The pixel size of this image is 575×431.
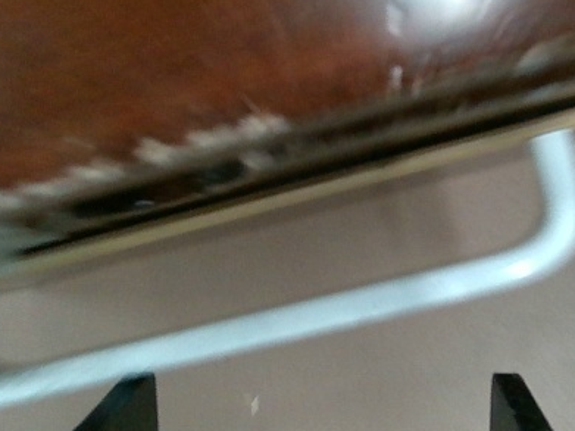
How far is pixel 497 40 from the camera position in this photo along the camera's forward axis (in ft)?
0.253

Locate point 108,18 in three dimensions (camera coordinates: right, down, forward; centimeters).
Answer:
(-2.8, -3.1, 9.1)

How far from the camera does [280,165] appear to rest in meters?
0.106

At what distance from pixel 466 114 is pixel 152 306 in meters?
0.248

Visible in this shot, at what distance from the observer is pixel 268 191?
13.3 centimetres

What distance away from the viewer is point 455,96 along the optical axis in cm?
8.7

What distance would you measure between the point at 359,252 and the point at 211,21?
214mm

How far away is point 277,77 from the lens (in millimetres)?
85

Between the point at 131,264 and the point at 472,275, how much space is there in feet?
0.739

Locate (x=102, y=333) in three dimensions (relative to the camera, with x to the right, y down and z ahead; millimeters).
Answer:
(-98, 63, 323)

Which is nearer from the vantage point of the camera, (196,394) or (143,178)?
(143,178)

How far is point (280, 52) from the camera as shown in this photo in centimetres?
8.5

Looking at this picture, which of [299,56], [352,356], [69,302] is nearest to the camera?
[299,56]

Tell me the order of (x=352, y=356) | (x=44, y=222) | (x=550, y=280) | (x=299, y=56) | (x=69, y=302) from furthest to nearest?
(x=69, y=302) → (x=352, y=356) → (x=550, y=280) → (x=44, y=222) → (x=299, y=56)

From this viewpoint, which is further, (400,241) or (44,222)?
(400,241)

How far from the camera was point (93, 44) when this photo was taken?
0.092 meters

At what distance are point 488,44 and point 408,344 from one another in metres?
0.227

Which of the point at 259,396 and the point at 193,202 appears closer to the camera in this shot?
the point at 193,202

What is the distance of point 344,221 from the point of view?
0.958 ft

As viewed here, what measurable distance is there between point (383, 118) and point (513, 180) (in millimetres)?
206

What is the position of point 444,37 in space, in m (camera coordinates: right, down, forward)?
(0.023, -0.026, 0.079)

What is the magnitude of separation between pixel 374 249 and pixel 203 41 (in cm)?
21.3

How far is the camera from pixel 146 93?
3.53 inches
